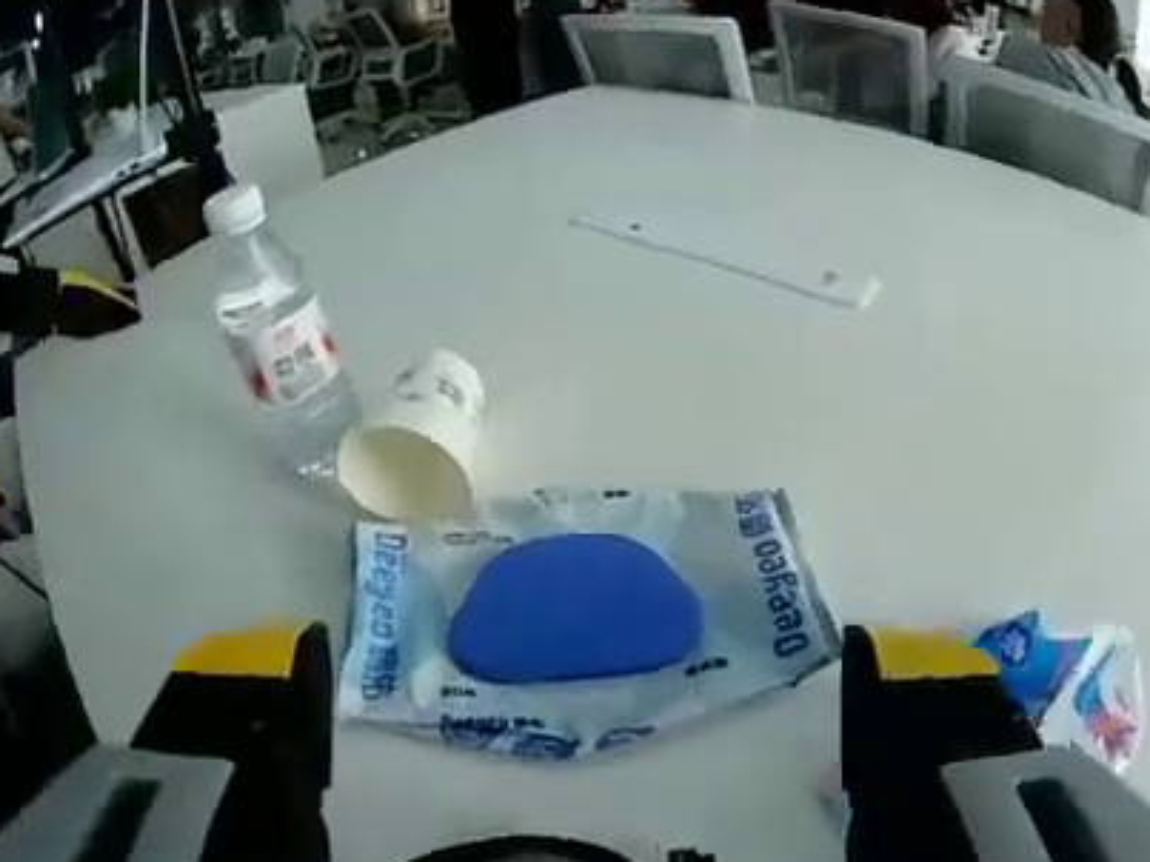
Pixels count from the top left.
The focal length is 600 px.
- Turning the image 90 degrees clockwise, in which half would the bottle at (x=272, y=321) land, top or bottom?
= top
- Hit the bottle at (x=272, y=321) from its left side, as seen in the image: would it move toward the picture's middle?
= yes
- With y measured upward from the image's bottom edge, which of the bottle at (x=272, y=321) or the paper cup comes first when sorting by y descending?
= the bottle
